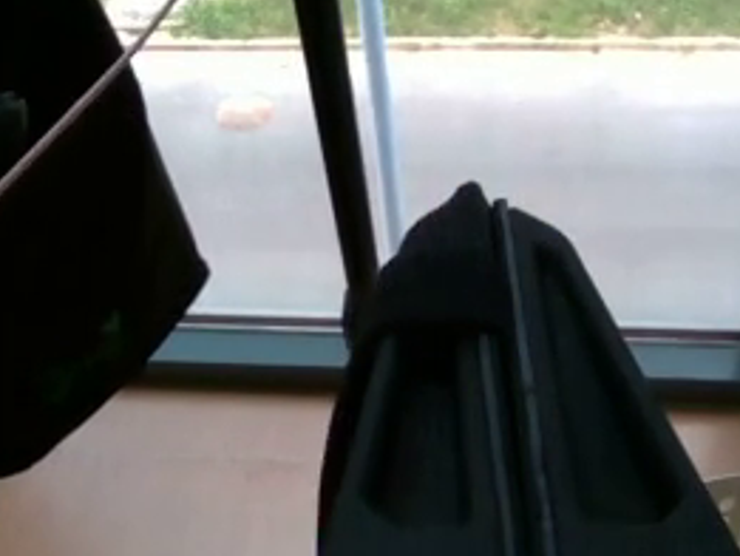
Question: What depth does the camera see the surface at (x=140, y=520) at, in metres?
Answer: 1.299

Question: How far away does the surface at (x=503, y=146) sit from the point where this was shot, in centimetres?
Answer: 128.5

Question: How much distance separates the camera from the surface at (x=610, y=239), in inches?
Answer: 54.4

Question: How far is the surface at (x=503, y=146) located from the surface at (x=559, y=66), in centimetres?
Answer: 15.7

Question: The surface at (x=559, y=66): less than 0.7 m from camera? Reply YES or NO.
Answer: NO

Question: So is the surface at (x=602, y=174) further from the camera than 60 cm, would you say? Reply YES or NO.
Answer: YES

